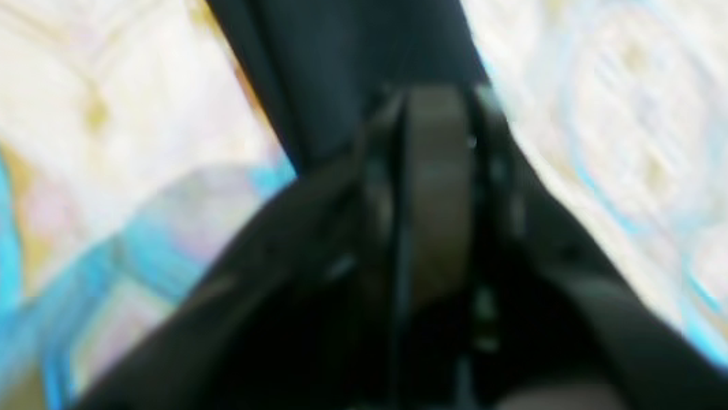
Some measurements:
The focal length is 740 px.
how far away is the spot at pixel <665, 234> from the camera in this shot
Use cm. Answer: 27.3 cm
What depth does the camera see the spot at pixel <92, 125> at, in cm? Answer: 16.1 cm
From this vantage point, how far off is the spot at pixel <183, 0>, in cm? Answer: 17.3 cm
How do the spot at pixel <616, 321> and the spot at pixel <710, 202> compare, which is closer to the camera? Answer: the spot at pixel <616, 321>
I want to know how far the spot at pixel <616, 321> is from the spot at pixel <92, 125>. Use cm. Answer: 12.2 cm
